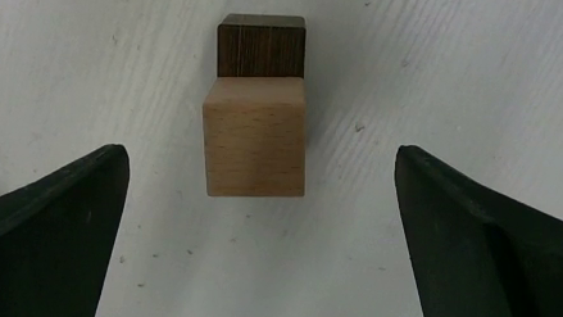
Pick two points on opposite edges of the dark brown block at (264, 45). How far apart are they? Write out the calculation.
Actual span ≈ 2.9 cm
Opposite edges: (218, 45), (304, 46)
Span in the image = √((304 − 218)² + (46 − 45)²) = 86 px
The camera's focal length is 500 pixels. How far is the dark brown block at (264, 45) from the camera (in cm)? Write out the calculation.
Distance = focal length × actual span ÷ span in the image = 500 × 2.9 ÷ 86 = 16.9 cm
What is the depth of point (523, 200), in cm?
21.6
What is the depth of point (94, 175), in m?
0.113
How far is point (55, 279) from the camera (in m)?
0.074
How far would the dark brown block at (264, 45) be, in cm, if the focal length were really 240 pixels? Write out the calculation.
Distance = focal length × actual span ÷ span in the image = 240 × 2.9 ÷ 86 = 8.1 cm
